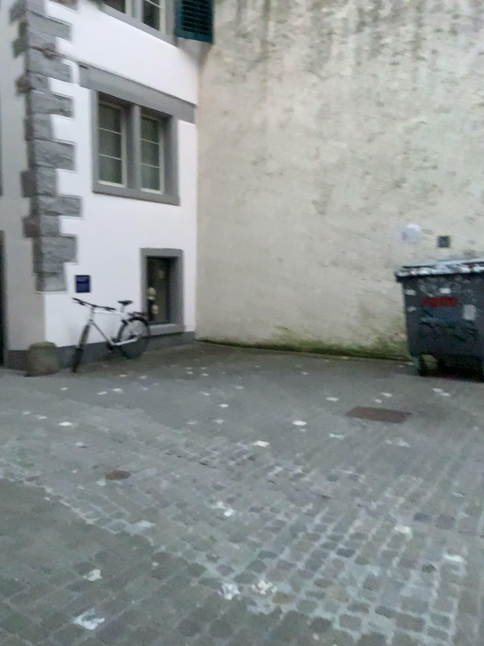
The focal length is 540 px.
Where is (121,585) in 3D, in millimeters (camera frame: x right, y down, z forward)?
(-517, 1160, 2316)

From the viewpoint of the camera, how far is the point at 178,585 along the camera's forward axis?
7.62ft

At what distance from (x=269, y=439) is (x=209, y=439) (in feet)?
1.66

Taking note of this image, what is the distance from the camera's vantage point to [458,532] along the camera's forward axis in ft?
9.31

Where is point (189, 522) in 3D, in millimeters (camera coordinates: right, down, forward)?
(-285, 1133, 2953)

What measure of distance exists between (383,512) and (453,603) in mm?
847

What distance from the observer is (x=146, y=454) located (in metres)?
4.14

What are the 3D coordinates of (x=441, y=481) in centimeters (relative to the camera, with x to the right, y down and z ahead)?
(129, 107, 347)

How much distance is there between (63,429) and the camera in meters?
4.88

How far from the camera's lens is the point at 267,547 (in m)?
2.67

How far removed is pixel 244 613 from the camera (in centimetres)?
214

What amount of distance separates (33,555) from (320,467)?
77.7 inches

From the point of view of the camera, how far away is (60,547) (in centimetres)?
265

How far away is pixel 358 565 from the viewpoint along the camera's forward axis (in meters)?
2.51

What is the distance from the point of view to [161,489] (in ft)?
11.2
